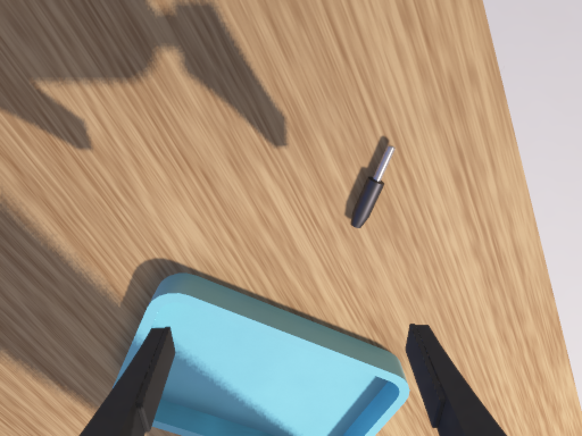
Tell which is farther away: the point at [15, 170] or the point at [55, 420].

The point at [55, 420] is deeper.

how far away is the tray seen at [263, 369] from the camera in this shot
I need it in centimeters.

The tray seen at [263, 369] sits about 24.2 centimeters away.

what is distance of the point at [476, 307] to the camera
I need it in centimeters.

22.6 centimeters from the camera.

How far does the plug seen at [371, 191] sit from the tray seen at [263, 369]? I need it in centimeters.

It comes to 13.4 centimeters.

